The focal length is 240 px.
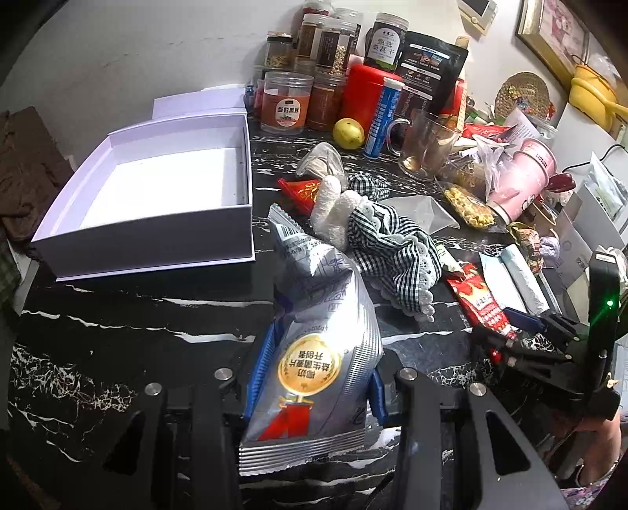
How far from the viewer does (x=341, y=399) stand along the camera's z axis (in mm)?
75

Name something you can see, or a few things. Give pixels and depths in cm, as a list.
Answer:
- messy black table [117, 329]: 13.8 cm
- white box [156, 235]: 15.1 cm
- silver bag [322, 345]: 7.8 cm

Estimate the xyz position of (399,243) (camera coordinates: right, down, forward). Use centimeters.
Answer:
(6.5, -1.7, 17.3)

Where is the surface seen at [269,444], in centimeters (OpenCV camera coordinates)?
(-1.4, 5.7, 6.0)

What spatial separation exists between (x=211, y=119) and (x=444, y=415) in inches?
15.03

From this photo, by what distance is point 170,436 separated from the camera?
52mm

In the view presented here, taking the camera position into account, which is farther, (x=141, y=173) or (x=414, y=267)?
(x=141, y=173)

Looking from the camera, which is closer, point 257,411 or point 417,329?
point 257,411

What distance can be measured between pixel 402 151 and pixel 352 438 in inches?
15.88

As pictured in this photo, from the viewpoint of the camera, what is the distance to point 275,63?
39.4 centimetres

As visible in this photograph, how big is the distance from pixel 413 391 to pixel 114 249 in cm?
21.6

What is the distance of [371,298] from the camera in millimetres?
201

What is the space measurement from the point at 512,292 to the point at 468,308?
0.114 meters

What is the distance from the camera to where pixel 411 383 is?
72 millimetres

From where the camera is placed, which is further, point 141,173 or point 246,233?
point 141,173

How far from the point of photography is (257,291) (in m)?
0.186

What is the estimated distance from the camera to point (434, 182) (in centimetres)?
37.8

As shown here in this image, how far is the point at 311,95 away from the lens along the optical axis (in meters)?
0.369
